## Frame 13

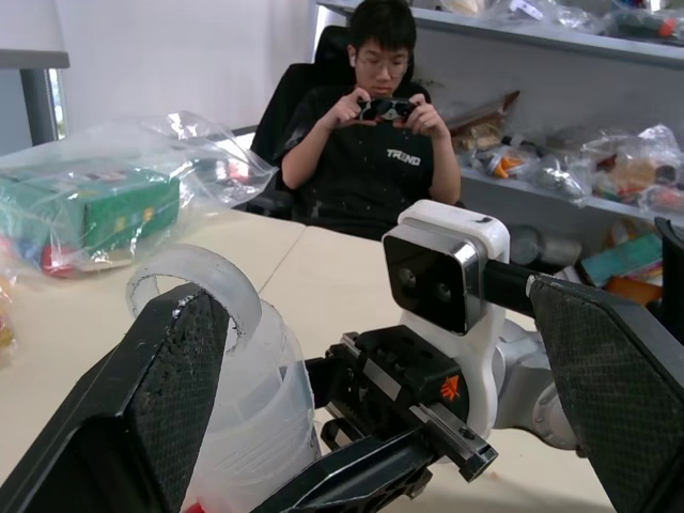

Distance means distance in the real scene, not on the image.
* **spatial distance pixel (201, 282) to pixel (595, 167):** 1.62 m
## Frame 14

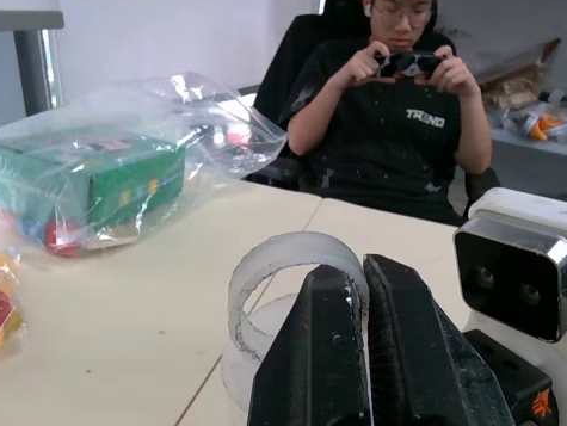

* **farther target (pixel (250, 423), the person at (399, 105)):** the person at (399, 105)
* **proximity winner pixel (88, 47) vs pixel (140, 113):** pixel (140, 113)
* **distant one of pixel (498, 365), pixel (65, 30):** pixel (65, 30)
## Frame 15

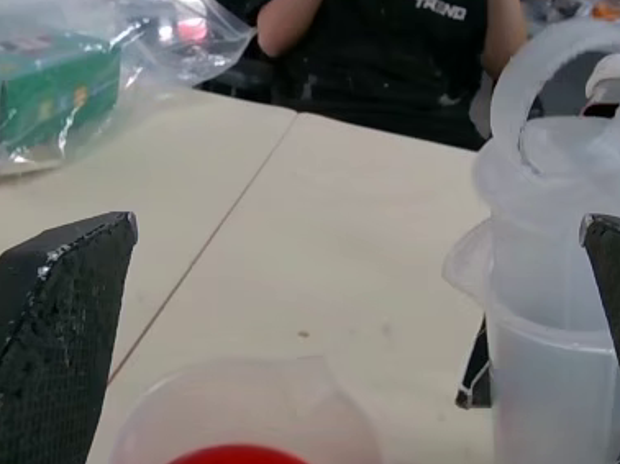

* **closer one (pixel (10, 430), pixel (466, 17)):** pixel (10, 430)
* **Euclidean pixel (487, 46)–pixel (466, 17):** 0.07 m
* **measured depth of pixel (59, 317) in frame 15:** 0.07 m
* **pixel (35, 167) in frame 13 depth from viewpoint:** 0.46 m
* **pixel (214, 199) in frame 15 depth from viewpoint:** 0.54 m
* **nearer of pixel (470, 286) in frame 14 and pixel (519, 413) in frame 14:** pixel (519, 413) in frame 14
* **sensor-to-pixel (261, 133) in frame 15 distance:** 0.66 m
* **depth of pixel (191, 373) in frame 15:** 0.26 m
